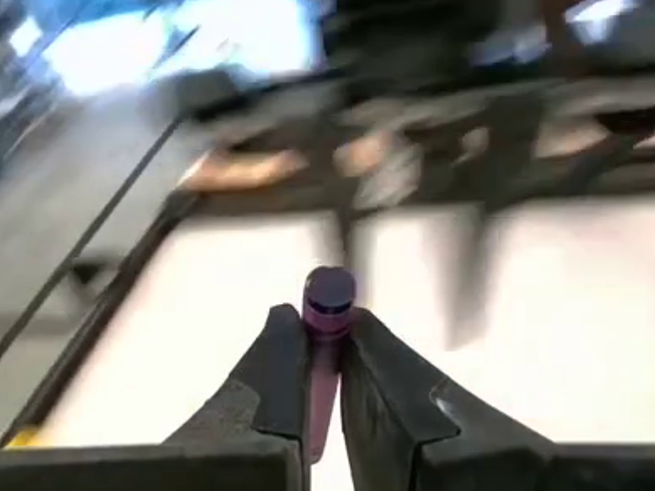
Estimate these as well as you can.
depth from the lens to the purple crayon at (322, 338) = 9.3cm.
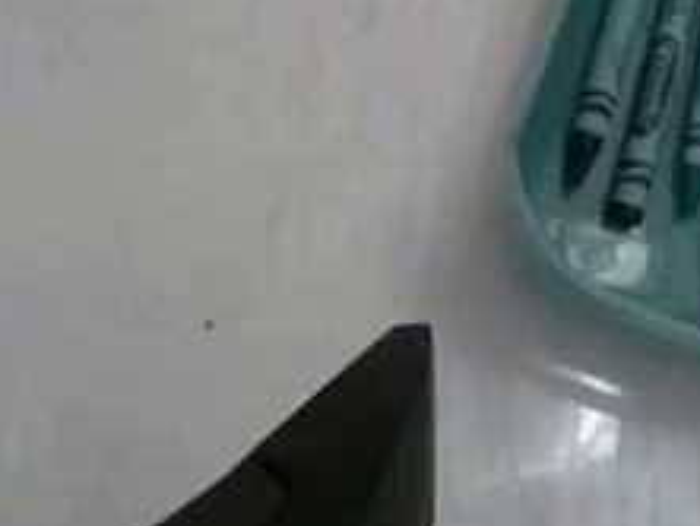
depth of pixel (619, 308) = 19.6cm.
